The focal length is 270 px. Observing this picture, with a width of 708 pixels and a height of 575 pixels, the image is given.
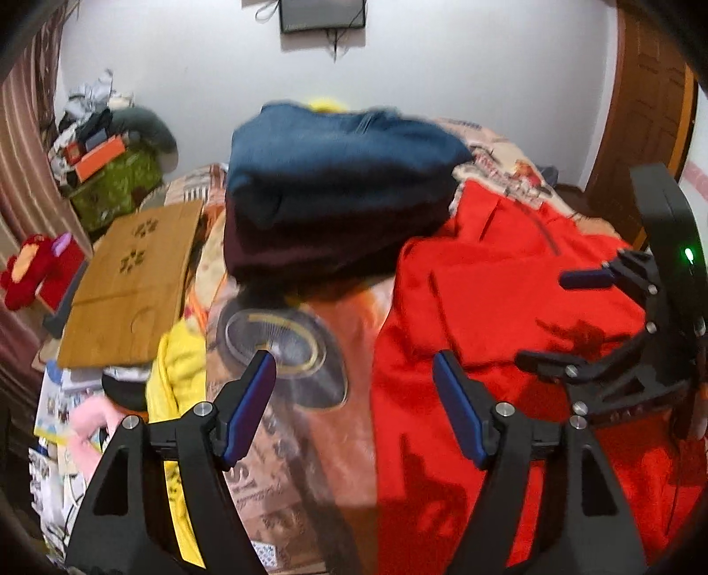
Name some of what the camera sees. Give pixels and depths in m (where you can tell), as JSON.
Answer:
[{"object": "red plush toy", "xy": [31, 269]}, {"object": "yellow garment", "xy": [177, 376], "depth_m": 0.234}, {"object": "wooden door", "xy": [642, 123]}, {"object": "patterned bedspread", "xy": [310, 420], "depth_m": 0.213}, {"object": "cluttered green box", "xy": [115, 185]}, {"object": "wooden lap table", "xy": [128, 287], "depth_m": 0.415}]

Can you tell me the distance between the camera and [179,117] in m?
1.035

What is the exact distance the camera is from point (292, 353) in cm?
25.5

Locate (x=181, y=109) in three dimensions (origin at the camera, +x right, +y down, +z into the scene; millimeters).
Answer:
(-928, -940, 1002)

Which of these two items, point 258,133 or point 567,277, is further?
point 258,133

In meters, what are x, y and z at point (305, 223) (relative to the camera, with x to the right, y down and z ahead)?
(-0.048, -0.059, 0.253)

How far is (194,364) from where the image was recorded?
240 mm

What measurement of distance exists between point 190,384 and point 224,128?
4.657ft

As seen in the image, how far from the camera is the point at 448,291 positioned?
0.252 meters

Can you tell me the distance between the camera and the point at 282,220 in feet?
0.737

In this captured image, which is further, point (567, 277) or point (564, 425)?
point (567, 277)

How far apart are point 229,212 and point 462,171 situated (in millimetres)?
491

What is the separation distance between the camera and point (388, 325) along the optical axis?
0.804 ft

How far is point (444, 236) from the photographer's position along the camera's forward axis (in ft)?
1.053

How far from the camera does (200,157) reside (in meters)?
1.242

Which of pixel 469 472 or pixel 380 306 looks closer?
pixel 469 472

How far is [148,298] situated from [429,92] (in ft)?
5.003

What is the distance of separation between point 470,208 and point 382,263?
146 mm
